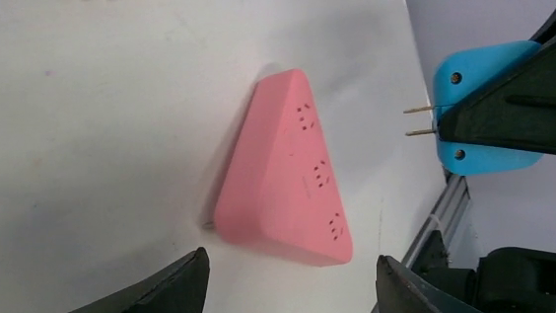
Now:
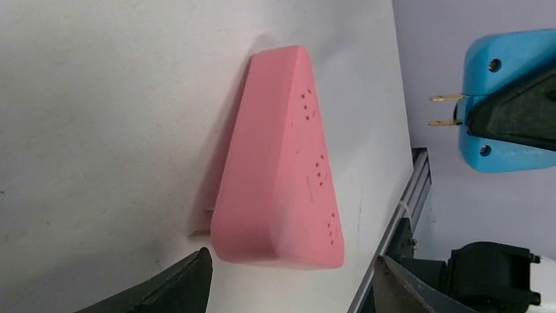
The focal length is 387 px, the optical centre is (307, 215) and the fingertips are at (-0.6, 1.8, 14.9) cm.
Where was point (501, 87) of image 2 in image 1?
[465, 96]
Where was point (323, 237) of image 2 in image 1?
[324, 232]
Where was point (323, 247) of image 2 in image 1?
[324, 241]
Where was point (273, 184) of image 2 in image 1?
[263, 178]
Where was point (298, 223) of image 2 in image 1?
[291, 215]
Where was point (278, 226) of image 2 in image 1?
[267, 215]
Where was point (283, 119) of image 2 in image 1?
[275, 127]
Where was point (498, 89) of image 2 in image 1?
[462, 98]
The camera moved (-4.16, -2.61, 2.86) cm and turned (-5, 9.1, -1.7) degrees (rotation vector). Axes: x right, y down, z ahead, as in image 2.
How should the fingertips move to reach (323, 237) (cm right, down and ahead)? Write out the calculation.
In image 1: (324, 232)
Lens distortion: small
Without the rotation = (324, 232) rotated by (5, -9.1, 1.7) degrees = (262, 198)
Parallax in x = 262 - 323 = -61 px
Pixels from centre = 262 - 307 = -45 px
Depth = (focal length * move right - pixels from centre * move ahead) / parallax = (387 * (-4.16) - (-45) * 2.86) / (-61) = (-1609.92 - (-128.7)) / (-61) = -1481.22 / (-61) = 24.3 cm
Right of the camera = (x - centre x) * depth / focal length = (323 - 307) * 24.3 / 387 = 1.0 cm
Down from the camera = (y - centre y) * depth / focal length = (237 - 215) * 24.3 / 387 = 1.4 cm
From the fingertips = (right, down, depth) - fingertips = (1.0, 1.4, 24.3) - (-0.6, 1.8, 14.9) = (1.6, -0.4, 9.4) cm
Between the fingers? no
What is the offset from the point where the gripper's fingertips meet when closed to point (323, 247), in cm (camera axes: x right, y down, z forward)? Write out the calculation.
In image 1: (324, 241)
Lens distortion: small
Without the rotation = (324, 241) rotated by (5, -9.1, 1.7) degrees = (262, 207)
Parallax in x = 262 - 323 = -61 px
Pixels from centre = 262 - 307 = -45 px
Depth = (focal length * move right - pixels from centre * move ahead) / parallax = (387 * (-4.16) - (-45) * 2.86) / (-61) = (-1609.92 - (-128.7)) / (-61) = -1481.22 / (-61) = 24.3 cm
Right of the camera = (x - centre x) * depth / focal length = (323 - 307) * 24.3 / 387 = 1.0 cm
Down from the camera = (y - centre y) * depth / focal length = (247 - 215) * 24.3 / 387 = 2.0 cm
From the fingertips = (right, down, depth) - fingertips = (1.0, 2.0, 24.3) - (-0.6, 1.8, 14.9) = (1.6, 0.2, 9.4) cm
Between the fingers? no
